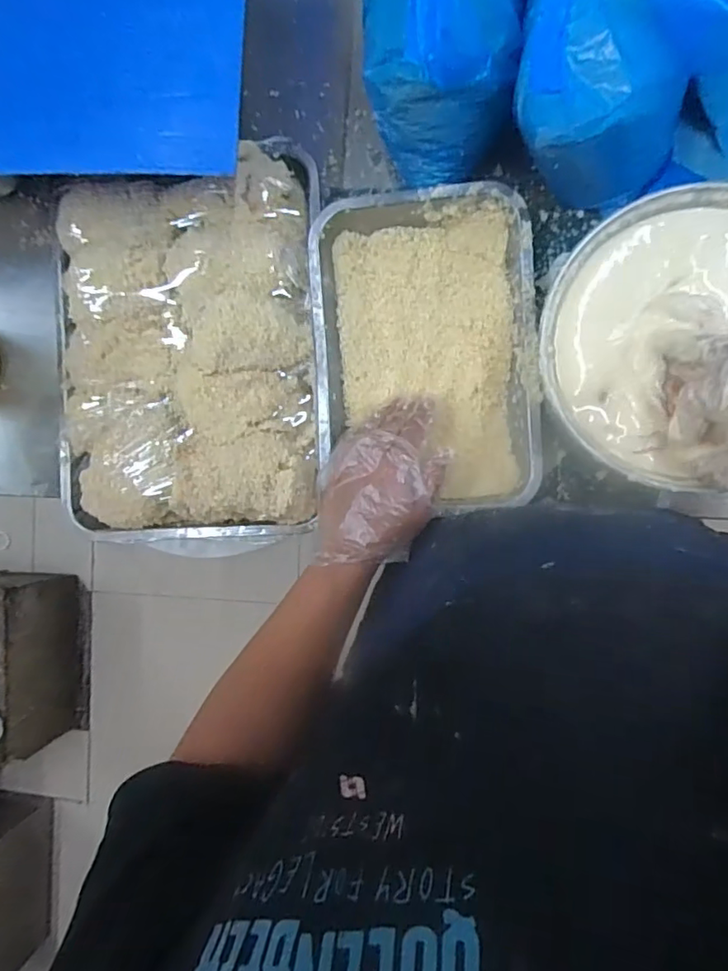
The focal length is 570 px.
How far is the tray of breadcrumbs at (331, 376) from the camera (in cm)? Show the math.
Opposite edges: (441, 186), (441, 515)
Real size ≈ 32.2 cm
Size in pixels = 515 - 186 = 329 px
Distance from the camera = focal length · real size / size in pixels = 570 · 32.2 / 329 = 55.8 cm
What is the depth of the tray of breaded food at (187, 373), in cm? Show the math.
Opposite edges: (247, 140), (247, 552)
Real size ≈ 40.5 cm
Size in pixels = 552 - 140 = 412 px
Distance from the camera = focal length · real size / size in pixels = 570 · 40.5 / 412 = 56.0 cm
